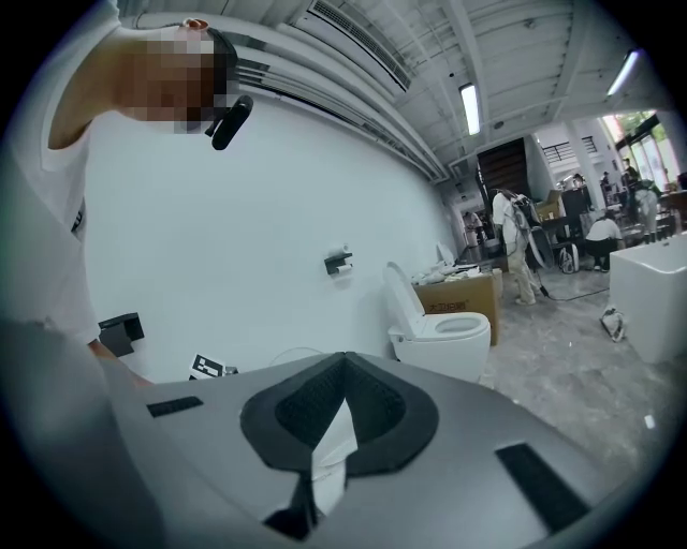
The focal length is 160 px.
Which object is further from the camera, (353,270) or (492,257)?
(492,257)

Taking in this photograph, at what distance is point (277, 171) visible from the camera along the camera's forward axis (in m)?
0.88

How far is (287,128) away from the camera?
976 mm

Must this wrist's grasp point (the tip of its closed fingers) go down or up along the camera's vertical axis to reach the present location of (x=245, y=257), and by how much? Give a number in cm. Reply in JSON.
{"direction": "up", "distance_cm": 11.6}

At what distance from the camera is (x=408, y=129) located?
5.404 feet

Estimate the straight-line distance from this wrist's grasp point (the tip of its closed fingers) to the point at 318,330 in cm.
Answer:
84.5

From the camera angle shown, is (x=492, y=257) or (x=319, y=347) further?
(x=492, y=257)

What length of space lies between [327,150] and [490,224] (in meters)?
5.34

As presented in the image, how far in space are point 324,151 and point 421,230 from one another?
180.3 cm

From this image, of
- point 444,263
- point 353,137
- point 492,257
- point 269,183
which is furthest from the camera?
point 492,257

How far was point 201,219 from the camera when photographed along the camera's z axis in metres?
0.58

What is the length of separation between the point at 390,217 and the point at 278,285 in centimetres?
141.4

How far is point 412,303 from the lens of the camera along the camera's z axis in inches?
49.11

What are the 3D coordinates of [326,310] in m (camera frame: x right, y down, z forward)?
(-0.115, 0.237, 0.952)

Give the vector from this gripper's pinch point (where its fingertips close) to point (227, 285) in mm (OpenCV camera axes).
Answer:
(-523, 12, 518)

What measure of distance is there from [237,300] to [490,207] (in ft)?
20.00

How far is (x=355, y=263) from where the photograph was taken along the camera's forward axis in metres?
1.20

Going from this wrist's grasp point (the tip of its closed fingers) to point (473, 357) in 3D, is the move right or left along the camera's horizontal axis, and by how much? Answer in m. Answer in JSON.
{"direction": "right", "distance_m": 0.823}

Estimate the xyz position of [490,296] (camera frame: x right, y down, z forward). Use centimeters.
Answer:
(119.3, 21.1, 107.3)

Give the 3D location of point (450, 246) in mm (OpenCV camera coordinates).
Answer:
(2665, -641, 3698)

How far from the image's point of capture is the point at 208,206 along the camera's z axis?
0.60 metres

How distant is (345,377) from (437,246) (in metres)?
3.24

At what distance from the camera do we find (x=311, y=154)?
109.7 centimetres

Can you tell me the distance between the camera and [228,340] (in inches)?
22.84

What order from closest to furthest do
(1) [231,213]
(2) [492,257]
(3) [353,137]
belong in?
1. (1) [231,213]
2. (3) [353,137]
3. (2) [492,257]

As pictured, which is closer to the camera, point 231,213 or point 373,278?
point 231,213

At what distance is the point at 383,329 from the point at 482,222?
6.07 metres
